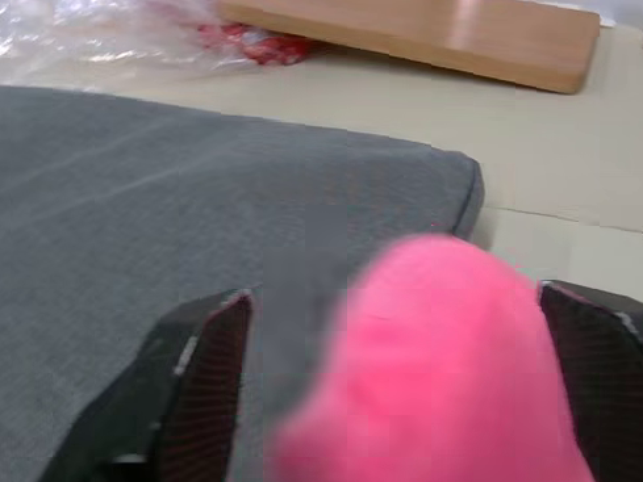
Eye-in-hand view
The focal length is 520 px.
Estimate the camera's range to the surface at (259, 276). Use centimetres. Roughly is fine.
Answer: 18cm from the camera.
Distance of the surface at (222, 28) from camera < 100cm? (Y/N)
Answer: Y
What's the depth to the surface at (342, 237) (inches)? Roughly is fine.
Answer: Depth: 8in.
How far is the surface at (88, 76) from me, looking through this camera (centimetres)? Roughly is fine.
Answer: I'd estimate 46cm.
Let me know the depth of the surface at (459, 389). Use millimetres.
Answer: About 109mm.
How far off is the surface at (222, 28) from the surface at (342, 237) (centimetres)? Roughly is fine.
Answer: Around 32cm, point to point.
